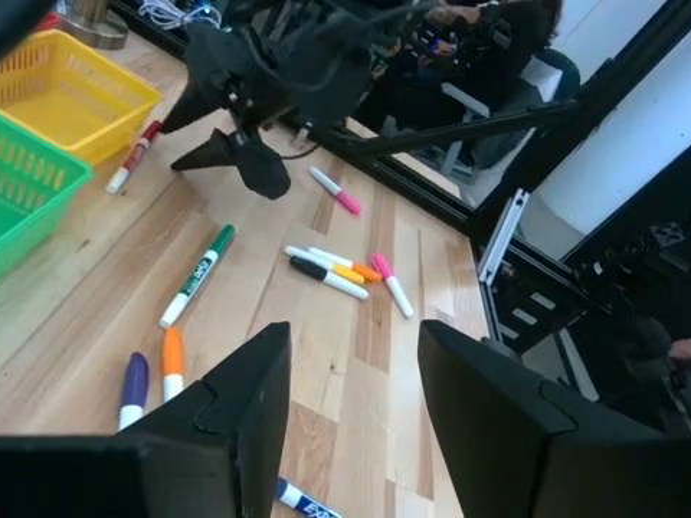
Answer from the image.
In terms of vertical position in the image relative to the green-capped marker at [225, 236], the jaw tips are further down.
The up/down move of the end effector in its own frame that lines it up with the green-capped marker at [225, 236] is 6.5 centimeters down.
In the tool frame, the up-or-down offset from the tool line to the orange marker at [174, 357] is 10.7 centimeters down.
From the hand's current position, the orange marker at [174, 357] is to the left.
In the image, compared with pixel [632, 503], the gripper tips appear higher.
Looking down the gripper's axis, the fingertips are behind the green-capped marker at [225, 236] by 30.5 centimeters.
